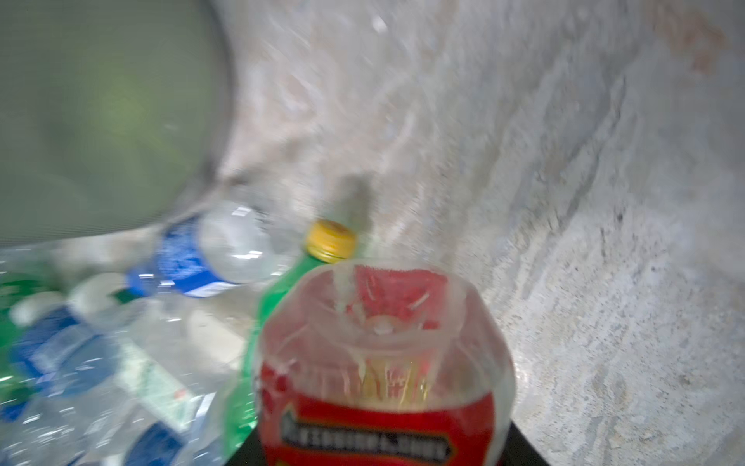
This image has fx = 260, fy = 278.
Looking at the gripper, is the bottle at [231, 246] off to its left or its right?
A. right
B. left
B
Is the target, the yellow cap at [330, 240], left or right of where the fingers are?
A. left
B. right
A
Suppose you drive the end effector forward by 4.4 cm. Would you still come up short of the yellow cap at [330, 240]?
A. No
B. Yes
B
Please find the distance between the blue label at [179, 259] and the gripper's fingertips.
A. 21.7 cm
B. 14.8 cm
B
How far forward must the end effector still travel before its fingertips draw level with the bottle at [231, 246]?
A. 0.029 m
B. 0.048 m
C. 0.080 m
C
